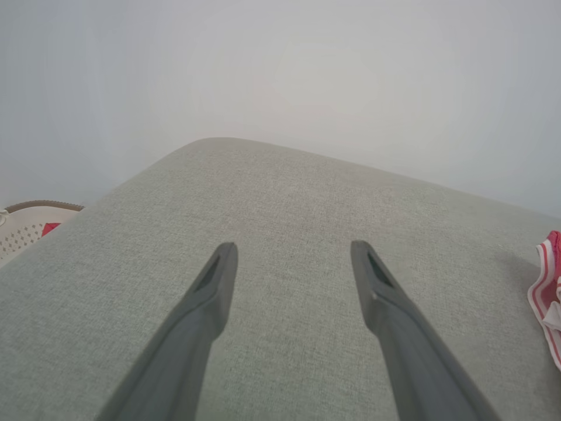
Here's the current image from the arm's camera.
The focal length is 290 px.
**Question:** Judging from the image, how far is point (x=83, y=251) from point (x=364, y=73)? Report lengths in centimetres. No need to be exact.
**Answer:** approximately 54 cm

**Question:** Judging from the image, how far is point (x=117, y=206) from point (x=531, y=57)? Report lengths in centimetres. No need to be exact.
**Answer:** approximately 68 cm

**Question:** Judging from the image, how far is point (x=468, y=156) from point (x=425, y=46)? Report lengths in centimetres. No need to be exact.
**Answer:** approximately 25 cm

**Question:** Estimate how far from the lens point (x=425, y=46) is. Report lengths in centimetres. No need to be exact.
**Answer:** approximately 50 cm

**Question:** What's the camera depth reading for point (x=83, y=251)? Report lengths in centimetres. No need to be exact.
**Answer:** approximately 25 cm

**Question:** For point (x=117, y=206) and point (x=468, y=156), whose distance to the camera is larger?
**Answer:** point (x=468, y=156)

